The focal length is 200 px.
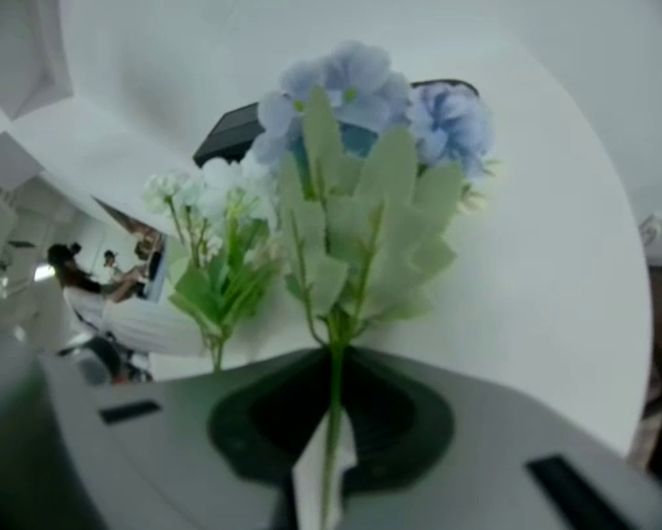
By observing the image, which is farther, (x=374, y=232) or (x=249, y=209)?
(x=249, y=209)

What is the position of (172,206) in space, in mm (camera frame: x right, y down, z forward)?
(-128, -45, 130)

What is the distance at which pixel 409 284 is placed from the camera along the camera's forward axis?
9.5 centimetres

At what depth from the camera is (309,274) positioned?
0.10 meters

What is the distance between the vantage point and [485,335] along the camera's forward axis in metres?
0.07

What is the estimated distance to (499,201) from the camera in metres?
0.08

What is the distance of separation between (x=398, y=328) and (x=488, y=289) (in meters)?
0.05

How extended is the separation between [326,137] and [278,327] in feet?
0.43

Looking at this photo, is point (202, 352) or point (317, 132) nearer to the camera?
point (317, 132)

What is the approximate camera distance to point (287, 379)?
6.8 centimetres

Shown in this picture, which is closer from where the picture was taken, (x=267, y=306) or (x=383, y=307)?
(x=383, y=307)

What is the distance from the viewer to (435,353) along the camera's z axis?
83 millimetres

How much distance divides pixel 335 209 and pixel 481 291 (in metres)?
0.08

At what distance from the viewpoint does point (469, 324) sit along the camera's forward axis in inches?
3.08

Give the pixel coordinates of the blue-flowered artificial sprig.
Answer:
(364,120)

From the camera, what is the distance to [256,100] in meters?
0.25

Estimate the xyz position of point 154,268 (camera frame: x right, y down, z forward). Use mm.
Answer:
(-1102, 40, 995)

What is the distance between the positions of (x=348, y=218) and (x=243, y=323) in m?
0.15
